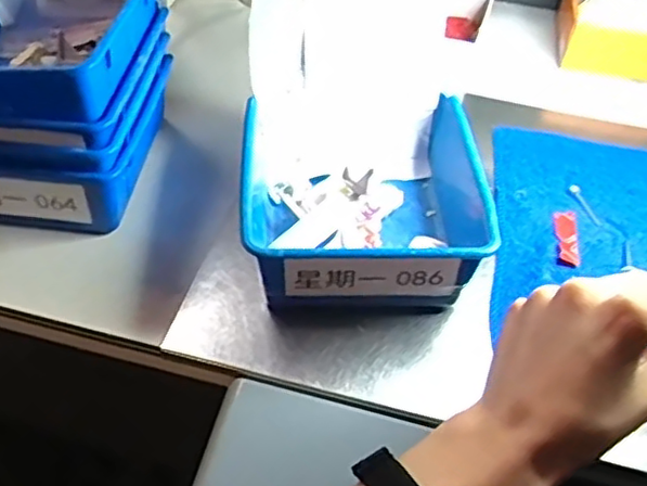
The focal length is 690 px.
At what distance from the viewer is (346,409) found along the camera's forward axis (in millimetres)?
430

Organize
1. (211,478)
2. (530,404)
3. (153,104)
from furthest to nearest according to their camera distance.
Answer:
(153,104)
(211,478)
(530,404)

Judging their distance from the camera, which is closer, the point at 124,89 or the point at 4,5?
the point at 124,89

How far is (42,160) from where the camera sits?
45.7 centimetres

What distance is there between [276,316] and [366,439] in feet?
0.331

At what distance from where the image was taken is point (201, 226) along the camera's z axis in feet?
1.720

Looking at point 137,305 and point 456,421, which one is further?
point 137,305

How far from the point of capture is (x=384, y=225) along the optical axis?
52.3 cm

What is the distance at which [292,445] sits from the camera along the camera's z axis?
42.5cm

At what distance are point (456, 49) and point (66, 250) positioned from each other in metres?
0.410

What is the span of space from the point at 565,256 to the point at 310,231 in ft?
0.617

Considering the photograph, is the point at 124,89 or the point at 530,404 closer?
the point at 530,404

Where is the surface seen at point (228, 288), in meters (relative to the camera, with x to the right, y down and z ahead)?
(-0.067, 0.032, 0.482)

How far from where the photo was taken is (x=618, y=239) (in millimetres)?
537

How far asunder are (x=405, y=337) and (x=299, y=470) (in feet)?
0.368

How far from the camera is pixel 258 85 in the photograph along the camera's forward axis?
53.1 centimetres

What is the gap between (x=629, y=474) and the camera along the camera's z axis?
421 millimetres

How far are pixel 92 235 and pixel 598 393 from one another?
0.357m

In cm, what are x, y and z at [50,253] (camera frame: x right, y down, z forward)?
(-19.8, 0.7, 49.3)

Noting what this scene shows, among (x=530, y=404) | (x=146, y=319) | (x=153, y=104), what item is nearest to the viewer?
(x=530, y=404)

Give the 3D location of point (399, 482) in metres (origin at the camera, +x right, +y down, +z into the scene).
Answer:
(0.037, 0.117, 0.341)

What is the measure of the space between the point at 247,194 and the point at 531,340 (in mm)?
193

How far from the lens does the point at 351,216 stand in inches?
20.03
